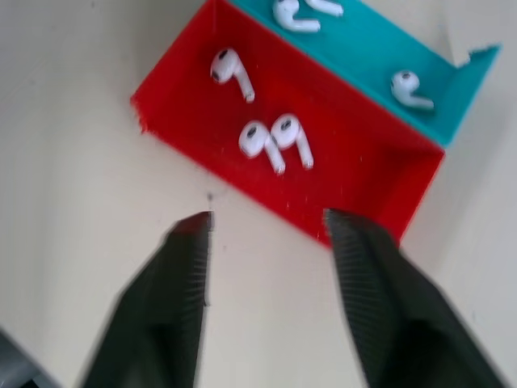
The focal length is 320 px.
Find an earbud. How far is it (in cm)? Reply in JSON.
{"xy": [287, 132], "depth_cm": 20.3}
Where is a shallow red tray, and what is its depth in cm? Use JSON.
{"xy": [374, 170], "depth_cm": 21.6}
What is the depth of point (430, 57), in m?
0.230
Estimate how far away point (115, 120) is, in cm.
19.9
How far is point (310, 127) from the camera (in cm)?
21.5
